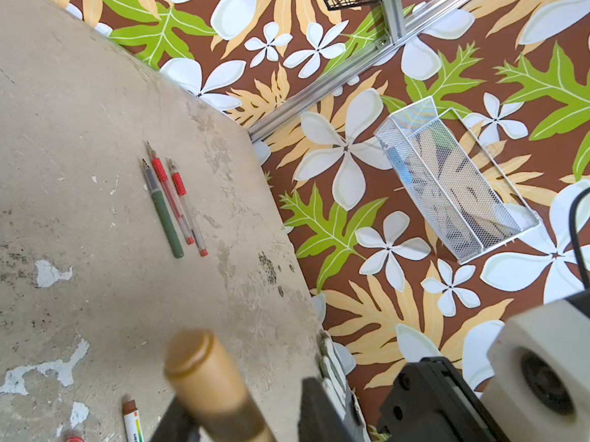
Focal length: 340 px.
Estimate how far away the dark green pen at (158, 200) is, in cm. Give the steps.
Physical span: about 12.3 cm
Edges: (143, 160), (181, 257)
Apparent span = sqrt((181 - 143)^2 + (257 - 160)^2) = 104 px
Depth = focal length * physical span / apparent span = 340 * 12.3 / 104 = 40.2 cm
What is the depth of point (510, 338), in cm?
12.2
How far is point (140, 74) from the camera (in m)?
0.521
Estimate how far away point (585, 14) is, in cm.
61.1
